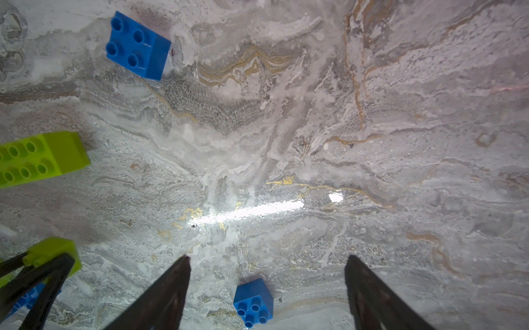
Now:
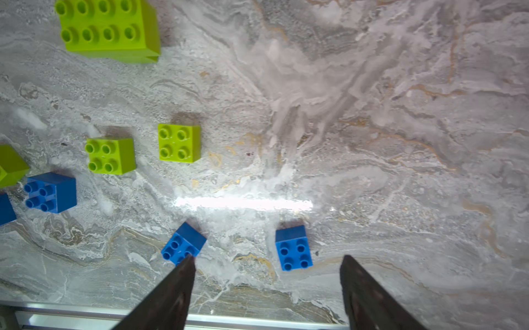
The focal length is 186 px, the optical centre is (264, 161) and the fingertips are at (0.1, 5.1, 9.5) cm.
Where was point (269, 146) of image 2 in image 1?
[210, 215]
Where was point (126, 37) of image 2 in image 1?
[40, 172]
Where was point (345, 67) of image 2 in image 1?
[258, 135]
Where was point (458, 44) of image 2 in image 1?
[361, 92]
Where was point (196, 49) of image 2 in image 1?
[120, 146]
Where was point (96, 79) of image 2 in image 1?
[45, 188]
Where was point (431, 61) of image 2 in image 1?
[339, 113]
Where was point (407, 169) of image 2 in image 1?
[344, 214]
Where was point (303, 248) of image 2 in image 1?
[257, 307]
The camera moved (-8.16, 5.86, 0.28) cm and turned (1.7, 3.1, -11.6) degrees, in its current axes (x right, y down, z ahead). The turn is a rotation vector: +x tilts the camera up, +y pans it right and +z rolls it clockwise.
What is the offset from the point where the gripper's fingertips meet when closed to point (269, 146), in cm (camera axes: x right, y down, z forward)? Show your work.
In image 1: (210, 215)
Lens distortion: small
With the camera's turn undone = (210, 215) rotated by (-1.7, -3.1, 11.6) degrees = (188, 209)
Disparity in x = 188 - 269 = -81 px
Pixels from centre = 188 - 264 = -76 px
Depth = (focal length · move right - pixels from centre · move ahead) / disparity = (186 · (-8.16) - (-76) · 0.28) / (-81) = (-1517.76 - (-21.28)) / (-81) = -1496.48 / (-81) = 18.5 cm
Right of the camera = (x - centre x) · depth / focal length = (269 - 264) · 18.5 / 186 = 0.5 cm
Down from the camera = (y - centre y) · depth / focal length = (146 - 161) · 18.5 / 186 = -1.5 cm
Offset = (right, down, depth) - fingertips = (0.5, -1.5, 18.5) - (0.1, 5.1, 9.5) = (0.4, -6.6, 9.0) cm
Between the fingers? no
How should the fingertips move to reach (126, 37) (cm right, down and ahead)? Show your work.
In image 1: (40, 172)
Lens distortion: small
With the camera's turn undone = (40, 172) rotated by (-1.7, -3.1, 11.6) degrees = (16, 129)
Disparity in x = 16 - 126 = -110 px
Pixels from centre = 16 - 264 = -248 px
Depth = (focal length · move right - pixels from centre · move ahead) / disparity = (186 · (-8.16) - (-248) · 0.28) / (-110) = (-1517.76 - (-69.44)) / (-110) = -1448.32 / (-110) = 13.2 cm
Right of the camera ≈ -9.9 cm
Down from the camera ≈ -8.3 cm
Offset = (right, down, depth) - fingertips = (-9.9, -8.3, 13.2) - (0.1, 5.1, 9.5) = (-10.0, -13.4, 3.7) cm
Between the fingers? no
